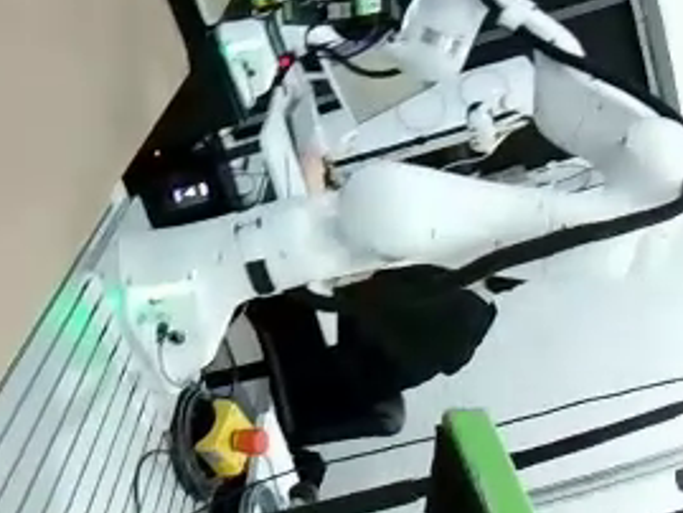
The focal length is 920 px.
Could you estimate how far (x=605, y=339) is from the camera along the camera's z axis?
3.432 meters

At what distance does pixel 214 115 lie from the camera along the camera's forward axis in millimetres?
2051

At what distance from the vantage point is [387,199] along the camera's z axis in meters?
1.036

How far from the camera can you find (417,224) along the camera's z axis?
1.034 m

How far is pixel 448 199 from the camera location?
40.93 inches

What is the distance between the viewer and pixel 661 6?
3989 mm

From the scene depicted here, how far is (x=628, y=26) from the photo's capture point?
4.291 m

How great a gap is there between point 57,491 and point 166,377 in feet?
0.911

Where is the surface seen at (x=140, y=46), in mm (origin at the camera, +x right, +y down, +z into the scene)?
(-227, -240, 1018)

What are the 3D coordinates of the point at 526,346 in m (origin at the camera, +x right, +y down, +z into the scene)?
(0.730, 0.355, 3.563)

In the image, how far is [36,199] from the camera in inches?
25.42

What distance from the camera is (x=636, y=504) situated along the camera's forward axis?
82.10 inches

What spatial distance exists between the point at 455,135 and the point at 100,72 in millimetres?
2461

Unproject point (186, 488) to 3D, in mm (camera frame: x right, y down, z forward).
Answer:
(-195, 305, 1167)
